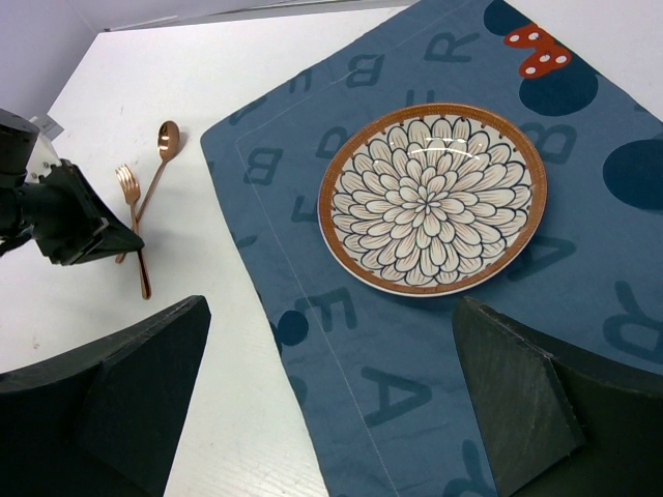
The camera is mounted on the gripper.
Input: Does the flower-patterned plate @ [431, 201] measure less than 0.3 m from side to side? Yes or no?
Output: Yes
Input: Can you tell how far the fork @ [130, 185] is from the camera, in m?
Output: About 0.55 m
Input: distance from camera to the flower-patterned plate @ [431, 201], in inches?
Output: About 16 in
